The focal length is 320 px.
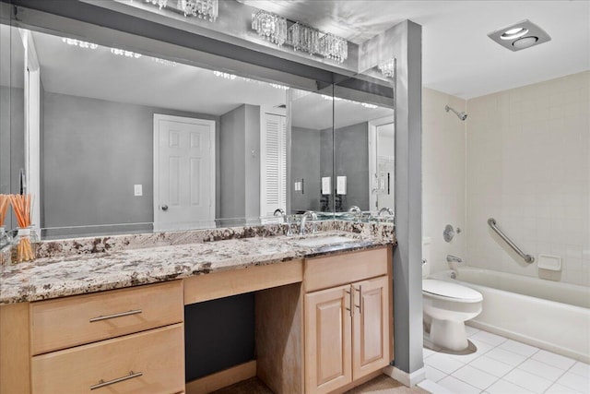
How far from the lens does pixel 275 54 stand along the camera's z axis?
2104 mm

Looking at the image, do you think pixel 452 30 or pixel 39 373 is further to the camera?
pixel 452 30

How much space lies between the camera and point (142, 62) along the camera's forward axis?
173cm

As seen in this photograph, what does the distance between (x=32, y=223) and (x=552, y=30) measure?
3.25 metres

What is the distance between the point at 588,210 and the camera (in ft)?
9.32

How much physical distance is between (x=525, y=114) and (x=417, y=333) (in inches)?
103

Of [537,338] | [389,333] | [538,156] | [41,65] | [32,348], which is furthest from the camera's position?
[538,156]

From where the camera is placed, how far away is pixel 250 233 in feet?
6.70

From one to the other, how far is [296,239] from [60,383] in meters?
1.35

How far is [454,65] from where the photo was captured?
108 inches

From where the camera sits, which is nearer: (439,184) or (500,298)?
(500,298)

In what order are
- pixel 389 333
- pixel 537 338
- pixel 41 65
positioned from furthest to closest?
pixel 537 338, pixel 389 333, pixel 41 65

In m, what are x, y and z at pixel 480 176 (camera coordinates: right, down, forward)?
(2.08, -0.23, 3.59)

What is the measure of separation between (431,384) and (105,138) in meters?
2.35

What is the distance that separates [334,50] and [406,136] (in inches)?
31.9

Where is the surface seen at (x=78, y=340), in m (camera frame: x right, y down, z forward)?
(-0.72, 0.47, 1.06)

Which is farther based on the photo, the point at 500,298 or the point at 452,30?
the point at 500,298

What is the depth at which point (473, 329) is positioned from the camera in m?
2.83

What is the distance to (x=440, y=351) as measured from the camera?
2469 mm

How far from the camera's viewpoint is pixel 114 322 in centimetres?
112

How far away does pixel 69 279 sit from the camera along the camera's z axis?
1.08m

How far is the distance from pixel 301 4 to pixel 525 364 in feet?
9.26

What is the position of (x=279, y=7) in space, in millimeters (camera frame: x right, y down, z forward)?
(-91, -1132, 1914)
